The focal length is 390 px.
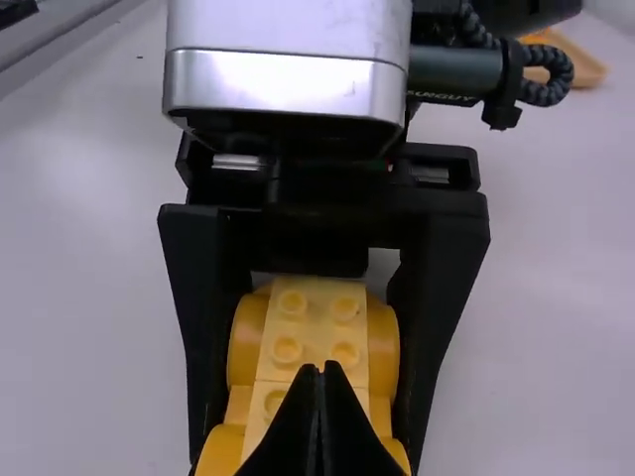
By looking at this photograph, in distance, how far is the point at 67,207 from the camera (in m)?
0.208

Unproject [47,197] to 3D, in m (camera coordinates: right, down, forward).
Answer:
(-0.150, -0.025, 0.213)

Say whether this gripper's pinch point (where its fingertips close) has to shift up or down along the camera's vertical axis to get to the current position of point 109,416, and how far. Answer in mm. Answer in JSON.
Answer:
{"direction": "down", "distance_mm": 25}

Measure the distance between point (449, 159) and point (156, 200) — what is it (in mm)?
160

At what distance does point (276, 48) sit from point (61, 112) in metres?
0.287

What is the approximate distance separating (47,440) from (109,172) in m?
0.154

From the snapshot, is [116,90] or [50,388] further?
[116,90]

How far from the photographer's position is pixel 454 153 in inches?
5.10

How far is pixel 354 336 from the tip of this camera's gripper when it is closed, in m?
0.020

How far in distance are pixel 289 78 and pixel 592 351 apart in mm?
167

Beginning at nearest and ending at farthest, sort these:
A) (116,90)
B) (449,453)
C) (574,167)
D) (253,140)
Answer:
1. (253,140)
2. (449,453)
3. (574,167)
4. (116,90)

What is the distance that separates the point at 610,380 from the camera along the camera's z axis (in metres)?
0.150

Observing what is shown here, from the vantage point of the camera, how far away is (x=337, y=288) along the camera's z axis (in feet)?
0.392

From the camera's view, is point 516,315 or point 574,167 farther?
point 574,167

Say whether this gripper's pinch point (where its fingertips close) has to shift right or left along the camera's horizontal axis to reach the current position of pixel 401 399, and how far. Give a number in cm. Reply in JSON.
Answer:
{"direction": "right", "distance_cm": 2.4}

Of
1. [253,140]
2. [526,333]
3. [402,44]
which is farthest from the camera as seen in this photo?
[526,333]

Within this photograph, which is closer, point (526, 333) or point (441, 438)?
point (441, 438)

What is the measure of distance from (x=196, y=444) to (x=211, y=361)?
0.085 feet

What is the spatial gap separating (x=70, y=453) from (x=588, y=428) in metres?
0.176

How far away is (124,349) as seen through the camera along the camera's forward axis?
0.497ft

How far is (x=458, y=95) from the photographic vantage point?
0.091 meters

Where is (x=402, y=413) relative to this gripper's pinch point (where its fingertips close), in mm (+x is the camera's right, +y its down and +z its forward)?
(24, 15, 19)

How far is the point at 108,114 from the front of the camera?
28.1 cm

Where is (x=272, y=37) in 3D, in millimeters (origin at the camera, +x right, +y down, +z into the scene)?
(-8, -34, 64)

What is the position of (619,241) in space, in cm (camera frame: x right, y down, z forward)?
(16.3, -0.1, 20.8)

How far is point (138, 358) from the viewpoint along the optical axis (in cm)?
14.9

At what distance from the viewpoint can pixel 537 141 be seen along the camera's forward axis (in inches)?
11.05
